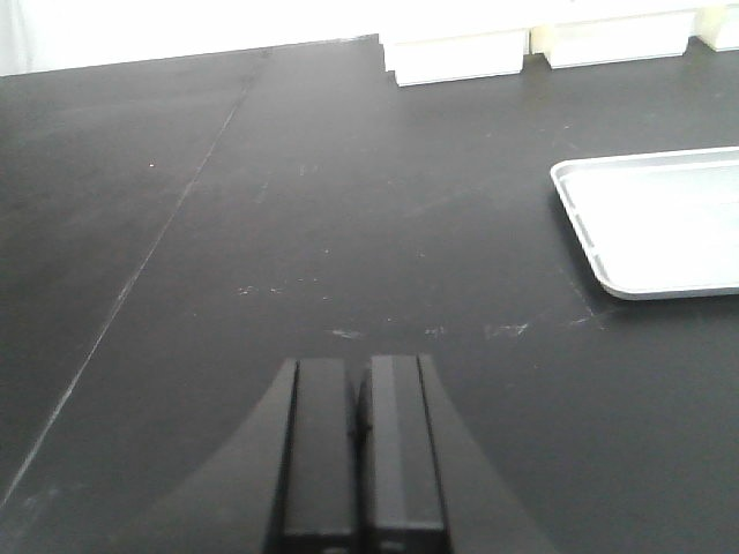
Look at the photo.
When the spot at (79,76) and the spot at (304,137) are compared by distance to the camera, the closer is the spot at (304,137).
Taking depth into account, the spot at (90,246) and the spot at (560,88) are 17.2 in apart.
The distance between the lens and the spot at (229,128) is 22.9 in.
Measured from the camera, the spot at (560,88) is 21.6 in away.
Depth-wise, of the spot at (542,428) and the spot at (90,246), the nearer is the spot at (542,428).
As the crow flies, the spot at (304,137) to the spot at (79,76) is 18.2 in.
